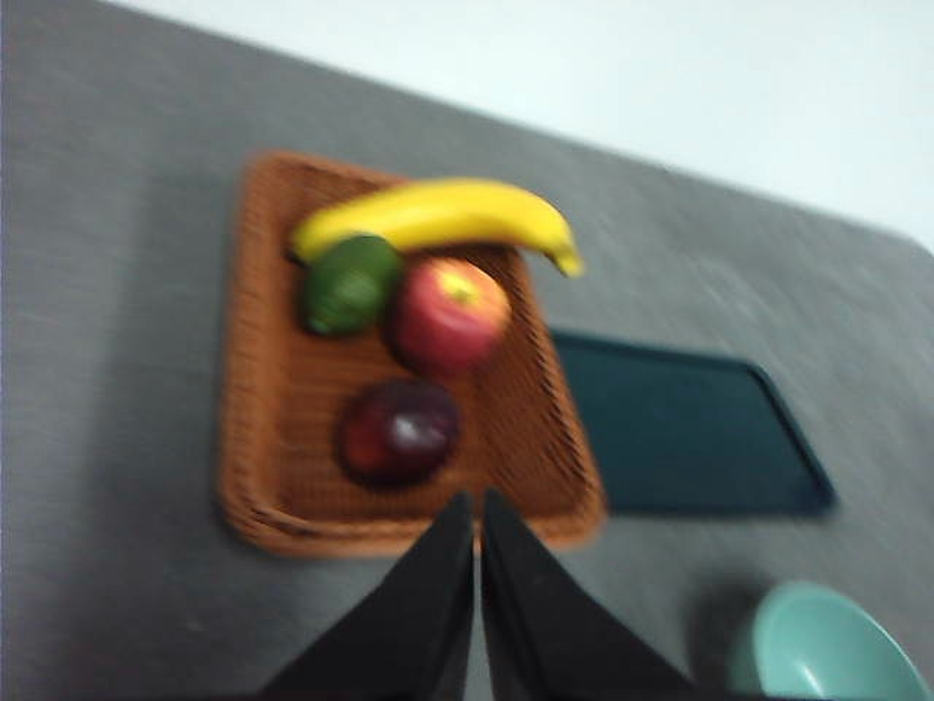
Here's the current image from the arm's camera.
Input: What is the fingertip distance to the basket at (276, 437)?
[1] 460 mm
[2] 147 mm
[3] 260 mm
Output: [3]
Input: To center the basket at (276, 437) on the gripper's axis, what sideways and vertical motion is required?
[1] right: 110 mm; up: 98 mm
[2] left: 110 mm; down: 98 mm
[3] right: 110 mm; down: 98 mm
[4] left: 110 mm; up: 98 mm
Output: [2]
